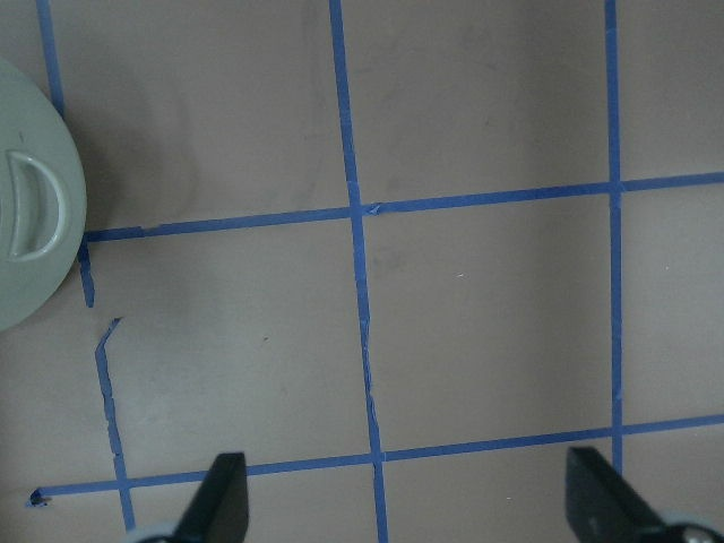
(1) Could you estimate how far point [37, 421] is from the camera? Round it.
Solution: Around 49 cm.
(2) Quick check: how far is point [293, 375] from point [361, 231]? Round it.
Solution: Around 15 cm.
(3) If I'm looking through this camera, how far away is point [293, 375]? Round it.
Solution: Around 49 cm.
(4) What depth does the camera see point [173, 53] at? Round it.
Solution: Around 44 cm.
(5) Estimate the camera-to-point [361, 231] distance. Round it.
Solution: Around 47 cm.
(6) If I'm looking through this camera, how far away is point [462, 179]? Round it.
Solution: Around 47 cm.
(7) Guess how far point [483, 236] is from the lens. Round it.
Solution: Around 48 cm.
